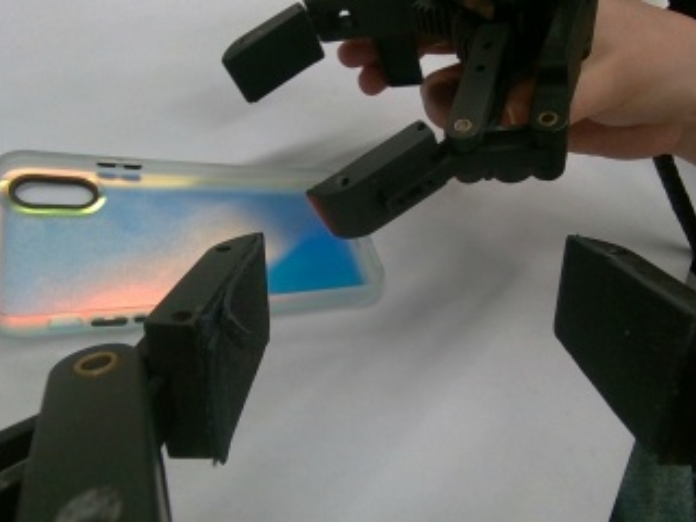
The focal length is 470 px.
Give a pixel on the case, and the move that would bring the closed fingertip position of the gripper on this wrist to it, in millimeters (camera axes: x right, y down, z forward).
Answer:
(144, 244), offset (-96, -9, 81)

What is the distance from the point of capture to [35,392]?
0.150m

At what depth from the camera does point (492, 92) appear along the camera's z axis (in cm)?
13.7

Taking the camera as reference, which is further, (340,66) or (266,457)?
(340,66)

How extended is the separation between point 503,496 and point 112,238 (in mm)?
186

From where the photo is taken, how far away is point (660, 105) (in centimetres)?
18.2

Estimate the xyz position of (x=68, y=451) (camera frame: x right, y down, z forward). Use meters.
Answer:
(-0.030, 0.020, 0.051)

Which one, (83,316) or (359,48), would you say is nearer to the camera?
(83,316)

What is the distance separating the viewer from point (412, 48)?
0.658 ft

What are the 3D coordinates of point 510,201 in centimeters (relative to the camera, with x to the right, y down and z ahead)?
(10.5, -3.9, 30.1)

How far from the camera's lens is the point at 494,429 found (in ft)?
0.658

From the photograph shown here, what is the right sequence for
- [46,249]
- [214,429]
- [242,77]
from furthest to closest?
[242,77], [46,249], [214,429]

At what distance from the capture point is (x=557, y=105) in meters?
0.131

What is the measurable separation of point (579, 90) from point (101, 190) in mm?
191

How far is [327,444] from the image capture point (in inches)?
6.77

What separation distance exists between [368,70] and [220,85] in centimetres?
9.5

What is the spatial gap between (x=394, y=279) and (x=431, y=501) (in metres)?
0.098

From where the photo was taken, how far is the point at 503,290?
9.91 inches
